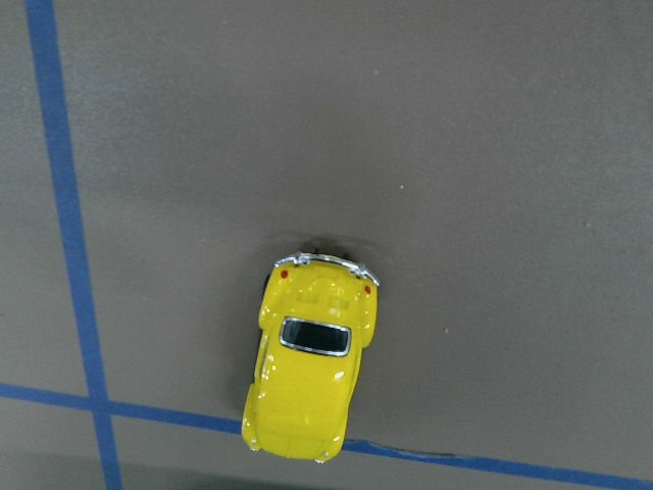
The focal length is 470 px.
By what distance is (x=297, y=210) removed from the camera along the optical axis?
196 millimetres

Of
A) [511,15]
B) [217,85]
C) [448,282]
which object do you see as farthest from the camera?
[448,282]

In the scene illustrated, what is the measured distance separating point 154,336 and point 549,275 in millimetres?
186

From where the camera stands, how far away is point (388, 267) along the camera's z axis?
0.668ft

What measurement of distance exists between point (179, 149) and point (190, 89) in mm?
25

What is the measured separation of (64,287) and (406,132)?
176mm

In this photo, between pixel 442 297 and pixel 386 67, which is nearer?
pixel 386 67

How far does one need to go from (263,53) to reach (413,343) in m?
0.14

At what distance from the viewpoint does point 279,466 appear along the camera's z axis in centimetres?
26.8

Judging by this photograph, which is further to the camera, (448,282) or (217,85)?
(448,282)

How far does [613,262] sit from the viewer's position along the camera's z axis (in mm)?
191

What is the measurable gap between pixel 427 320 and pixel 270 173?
0.314ft

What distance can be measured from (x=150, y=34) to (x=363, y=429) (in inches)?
8.17

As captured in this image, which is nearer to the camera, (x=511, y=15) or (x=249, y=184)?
(x=511, y=15)

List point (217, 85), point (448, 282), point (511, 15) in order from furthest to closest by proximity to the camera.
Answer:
point (448, 282)
point (217, 85)
point (511, 15)

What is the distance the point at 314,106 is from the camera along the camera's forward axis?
0.578ft

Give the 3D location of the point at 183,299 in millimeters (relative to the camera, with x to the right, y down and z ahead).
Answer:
(-68, 27, 223)

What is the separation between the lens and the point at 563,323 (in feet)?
0.68

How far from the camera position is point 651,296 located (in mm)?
196

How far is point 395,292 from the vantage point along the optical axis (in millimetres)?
209

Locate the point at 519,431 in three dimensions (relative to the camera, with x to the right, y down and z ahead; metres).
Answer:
(0.098, 0.095, 0.238)

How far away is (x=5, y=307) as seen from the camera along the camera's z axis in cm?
23.8

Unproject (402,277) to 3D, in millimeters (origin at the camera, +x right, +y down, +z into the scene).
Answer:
(33, 15, 205)
